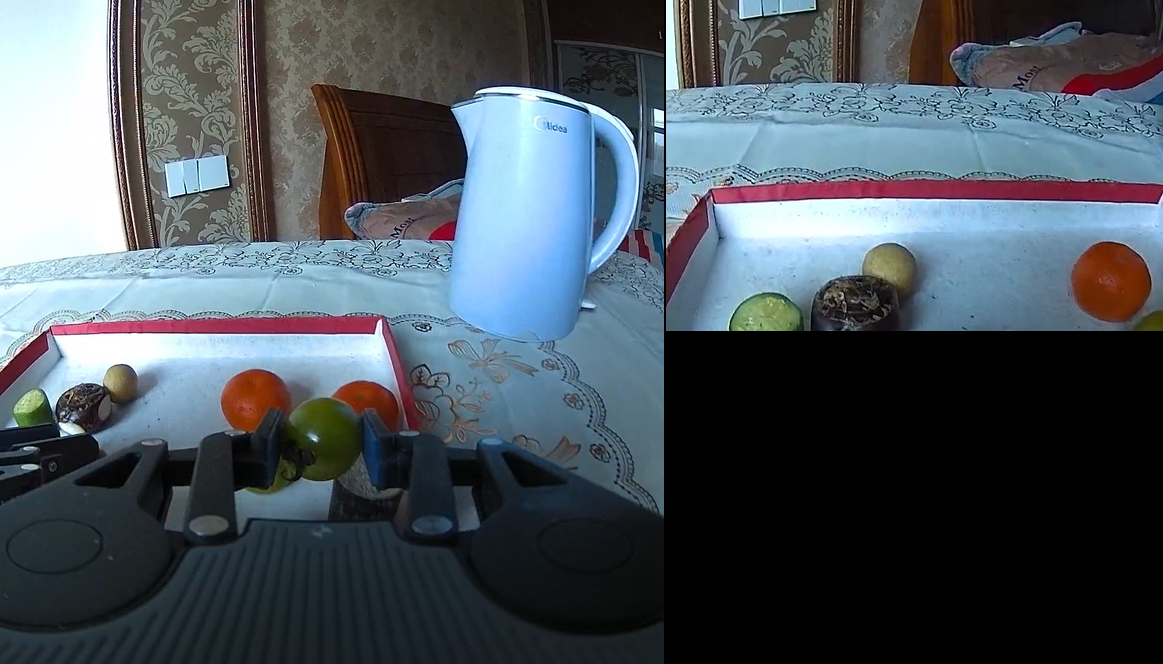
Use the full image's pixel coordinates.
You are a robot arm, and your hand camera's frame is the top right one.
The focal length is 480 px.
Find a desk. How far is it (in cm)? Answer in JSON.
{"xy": [897, 130], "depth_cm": 44.4}
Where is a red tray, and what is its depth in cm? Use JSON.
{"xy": [936, 190], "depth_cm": 29.0}
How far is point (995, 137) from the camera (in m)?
0.452
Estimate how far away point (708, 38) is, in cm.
72.3
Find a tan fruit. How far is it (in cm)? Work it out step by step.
Pixel: (889, 265)
Opposite edges: (868, 251), (915, 280)
Apparent size = sqrt((915 - 868)^2 + (280 - 251)^2) = 55 px
Real size: about 2.7 cm
Depth = focal length * real size / apparent size = 480 * 2.7 / 55 = 23.6 cm
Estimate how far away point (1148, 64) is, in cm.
149.8
